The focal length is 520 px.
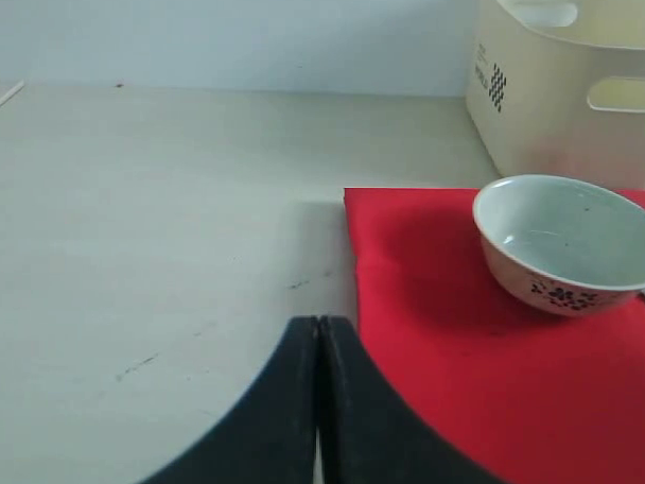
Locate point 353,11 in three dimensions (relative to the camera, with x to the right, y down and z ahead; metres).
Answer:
(0.037, -0.269, 0.600)

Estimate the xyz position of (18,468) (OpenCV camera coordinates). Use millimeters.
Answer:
(-157, 117, 277)

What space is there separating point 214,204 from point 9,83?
38.8cm

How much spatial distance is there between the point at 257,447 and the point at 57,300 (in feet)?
1.124

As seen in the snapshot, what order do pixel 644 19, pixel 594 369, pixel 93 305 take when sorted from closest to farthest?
pixel 594 369, pixel 93 305, pixel 644 19

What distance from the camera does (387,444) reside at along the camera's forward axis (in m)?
0.071

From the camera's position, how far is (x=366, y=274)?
376 millimetres

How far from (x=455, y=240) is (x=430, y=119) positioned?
0.254 m

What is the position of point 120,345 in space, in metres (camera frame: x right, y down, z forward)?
(-0.129, 0.066, 0.338)

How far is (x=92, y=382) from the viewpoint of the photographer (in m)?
0.316

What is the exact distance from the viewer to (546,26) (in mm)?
627

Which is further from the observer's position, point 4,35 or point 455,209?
point 4,35

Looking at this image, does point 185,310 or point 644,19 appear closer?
point 185,310

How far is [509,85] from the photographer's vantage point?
48.1 cm

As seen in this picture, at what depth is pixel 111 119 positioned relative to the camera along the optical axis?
583 millimetres

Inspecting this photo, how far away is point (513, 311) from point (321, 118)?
0.345 metres

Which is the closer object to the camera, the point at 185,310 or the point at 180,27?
the point at 185,310

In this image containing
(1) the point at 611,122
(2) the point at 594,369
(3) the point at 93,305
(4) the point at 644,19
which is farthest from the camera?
(4) the point at 644,19

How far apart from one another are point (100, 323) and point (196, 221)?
12.0 cm

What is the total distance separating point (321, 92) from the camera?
667 millimetres

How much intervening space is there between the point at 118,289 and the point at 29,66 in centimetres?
42.9

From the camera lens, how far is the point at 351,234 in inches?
16.31

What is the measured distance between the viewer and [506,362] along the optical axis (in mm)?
327
